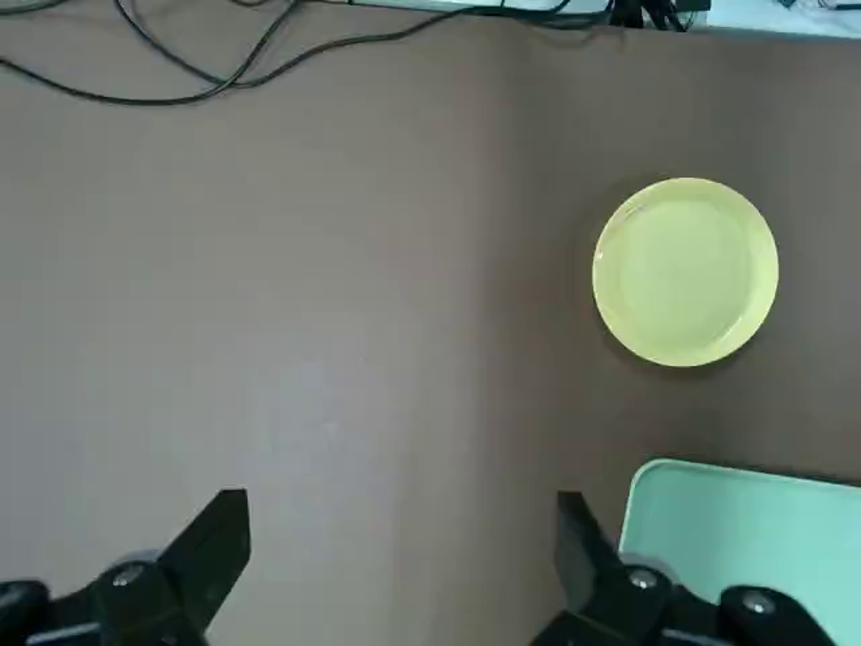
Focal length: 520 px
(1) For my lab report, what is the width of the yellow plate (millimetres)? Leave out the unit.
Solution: 186
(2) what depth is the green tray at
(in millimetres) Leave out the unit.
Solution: 544
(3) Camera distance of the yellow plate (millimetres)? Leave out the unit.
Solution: 527
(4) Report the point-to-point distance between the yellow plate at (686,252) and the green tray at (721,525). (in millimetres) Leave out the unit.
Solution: 289
